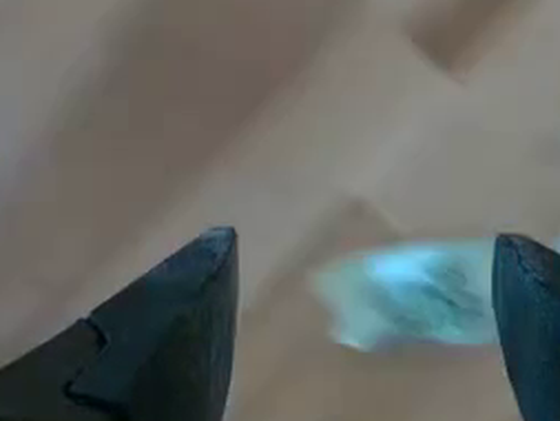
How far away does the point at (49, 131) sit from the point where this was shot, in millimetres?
~175mm
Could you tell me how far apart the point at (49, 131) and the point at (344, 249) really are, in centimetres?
~8.2cm
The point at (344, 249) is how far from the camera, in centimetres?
~19.8cm
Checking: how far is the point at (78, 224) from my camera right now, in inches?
~7.2in
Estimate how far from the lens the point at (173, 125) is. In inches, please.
~7.1in
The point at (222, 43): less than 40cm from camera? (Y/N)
Y
